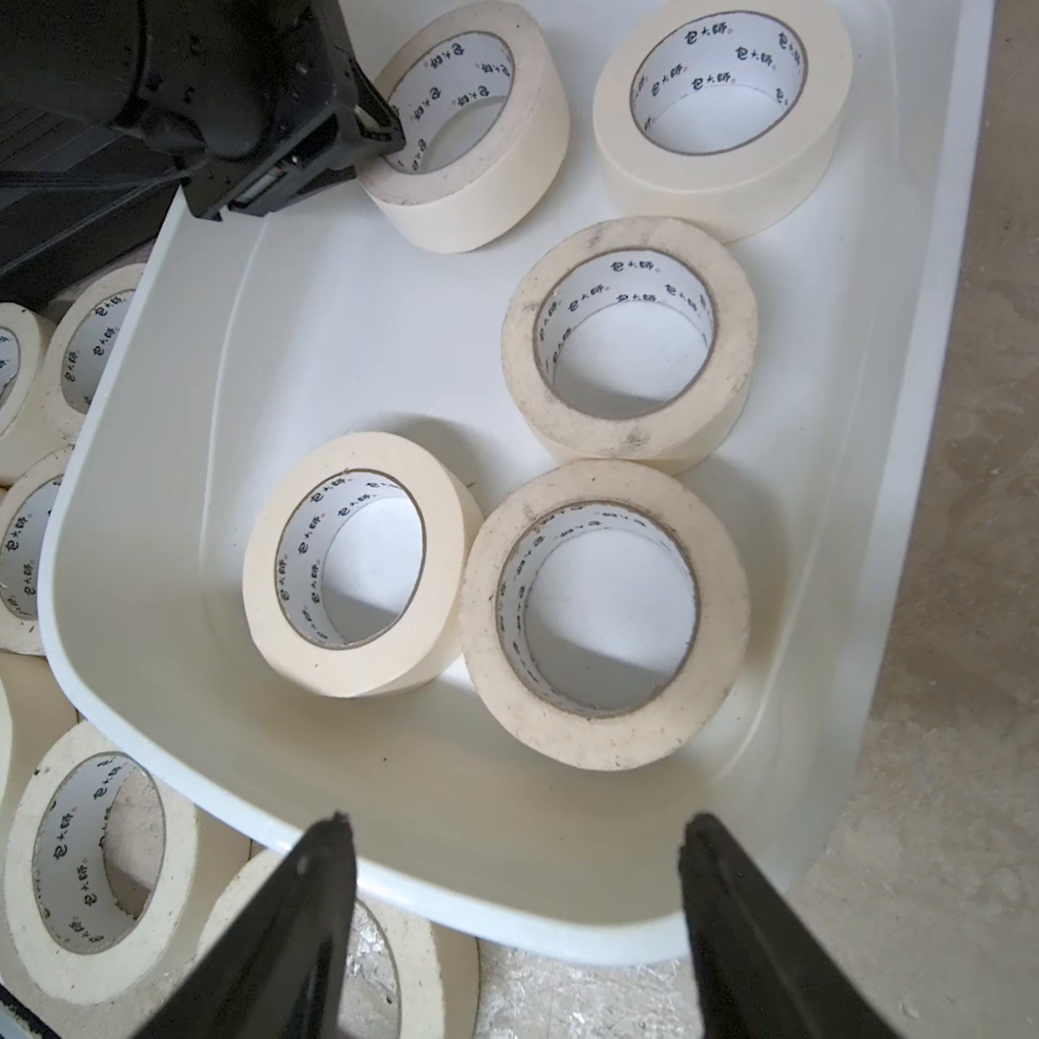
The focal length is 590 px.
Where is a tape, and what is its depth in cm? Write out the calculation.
Location: (736, 343)
Edge pixels: (503, 323), (754, 357)
Size in pixels = sqrt((754 - 503)^2 + (357 - 323)^2) = 253 px
True size ≈ 11.2 cm
Distance from the camera = focal length * true size / size in pixels = 590 * 11.2 / 253 = 26.1 cm
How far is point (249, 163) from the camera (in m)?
0.264
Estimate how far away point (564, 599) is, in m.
0.272
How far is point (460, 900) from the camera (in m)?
0.170
